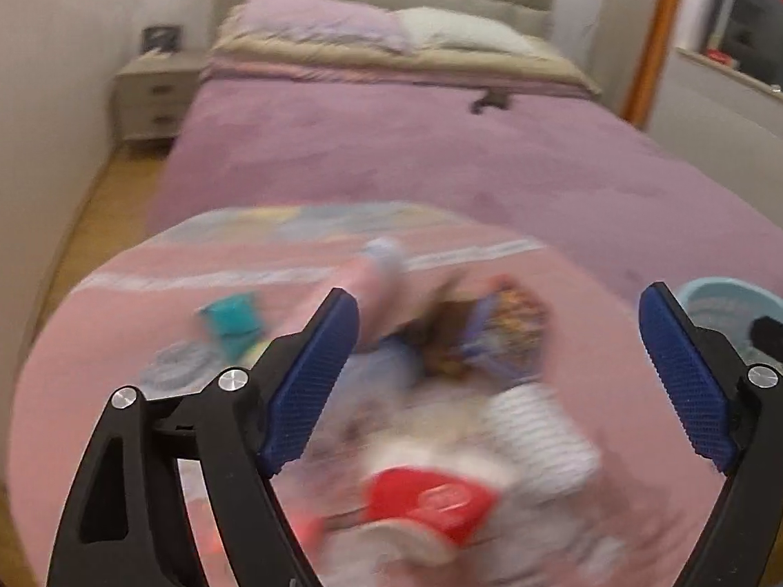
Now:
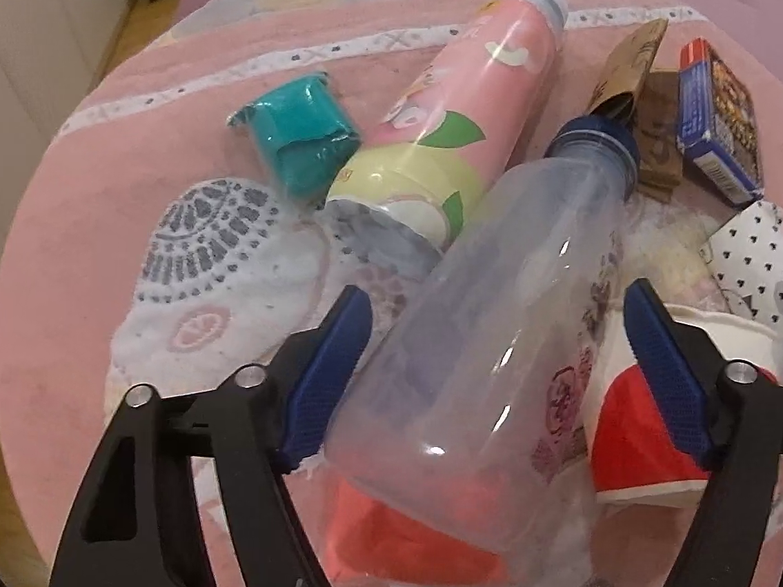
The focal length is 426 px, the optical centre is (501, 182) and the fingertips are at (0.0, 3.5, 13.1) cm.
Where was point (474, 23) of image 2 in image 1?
[339, 271]
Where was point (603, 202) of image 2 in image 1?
[386, 391]
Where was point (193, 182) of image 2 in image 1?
[171, 342]
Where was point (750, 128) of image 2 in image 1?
[534, 334]
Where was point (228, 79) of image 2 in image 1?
[197, 284]
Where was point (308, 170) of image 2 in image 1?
[237, 347]
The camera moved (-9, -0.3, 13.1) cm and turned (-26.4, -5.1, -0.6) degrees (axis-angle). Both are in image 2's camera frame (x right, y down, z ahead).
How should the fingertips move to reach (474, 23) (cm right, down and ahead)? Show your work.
Match in image 1: (339, 271)
Lens distortion: too large to triangulate
Estimated depth: about 18.4 cm
Right of the camera: about -1.2 cm
Down from the camera: about -7.2 cm
Offset = (right, down, depth) - fingertips = (-1.2, -7.2, 18.4) - (0.0, 3.5, 13.1) = (-1.2, -10.7, 5.3) cm
Between the fingers? no
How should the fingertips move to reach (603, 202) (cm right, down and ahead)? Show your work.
Match in image 1: (386, 391)
Lens distortion: too large to triangulate
Estimated depth: about 13.6 cm
Right of the camera = (x - centre x) * depth / focal length = (603 - 501) * 13.6 / 426 = 3.3 cm
Down from the camera = (y - centre y) * depth / focal length = (202 - 182) * 13.6 / 426 = 0.6 cm
Offset = (right, down, depth) - fingertips = (3.3, 0.6, 13.6) - (0.0, 3.5, 13.1) = (3.3, -2.9, 0.5) cm
Between the fingers? no
